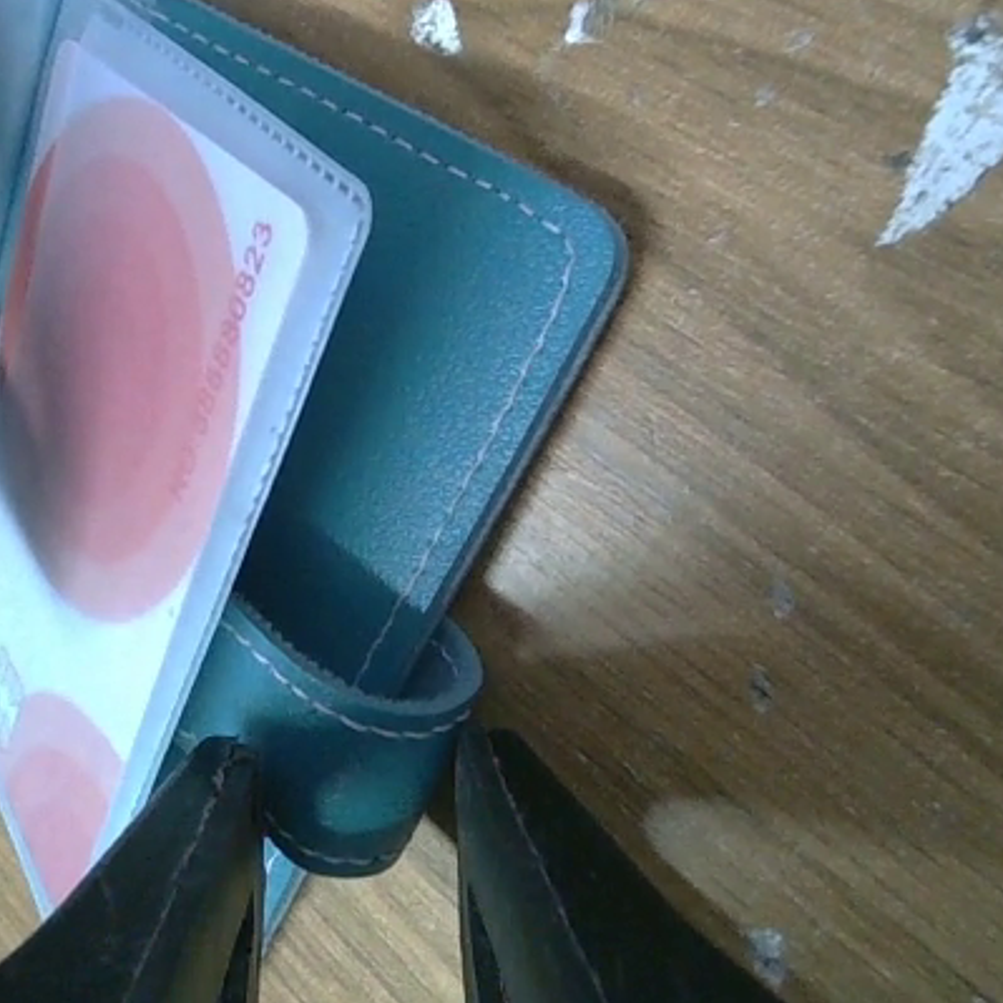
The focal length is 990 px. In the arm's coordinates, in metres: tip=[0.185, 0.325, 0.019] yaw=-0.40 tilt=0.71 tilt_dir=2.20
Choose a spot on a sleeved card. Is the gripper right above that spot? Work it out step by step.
Sleeved card: pixel (142, 370)
Going straight down, the gripper lands at: (360, 786)
Error right in the picture ~ -0.019 m
Error up in the picture ~ 0.040 m
Picture right, in the arm's axes = (cos(yaw), sin(yaw)) = (cos(-0.40), sin(-0.40)) = (0.921, -0.389)
Picture up, in the arm's axes = (-sin(yaw), cos(yaw)) = (0.389, 0.921)
Move = error right * picture right + error up * picture up = -0.019 * (0.921, -0.389) + 0.040 * (0.389, 0.921) = (-0.002, 0.044) m
New position = tip + move = (0.185, 0.325) + (-0.002, 0.044) = (0.183, 0.369) m
Length of the move = sqrt((-0.002)**2 + 0.044**2) = 0.044 m
Lined up (within 0.02 m)? 0.044 >= 0.02, so no
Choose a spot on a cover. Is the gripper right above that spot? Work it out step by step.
Cover: pixel (453, 345)
Going straight down, the gripper lands at: (360, 786)
Error right in the picture ~ 0.010 m
Error up in the picture ~ 0.042 m
Picture right, in the arm's axes = (cos(yaw), sin(yaw)) = (cos(-0.40), sin(-0.40)) = (0.921, -0.389)
Picture up, in the arm's axes = (-sin(yaw), cos(yaw)) = (0.389, 0.921)
Move = error right * picture right + error up * picture up = 0.010 * (0.921, -0.389) + 0.042 * (0.389, 0.921) = (0.026, 0.035) m
New position = tip + move = (0.185, 0.325) + (0.026, 0.035) = (0.211, 0.360) m
Length of the move = sqrt(0.026**2 + 0.035**2) = 0.044 m
Lined up (within 0.02 m)? 0.044 >= 0.02, so no
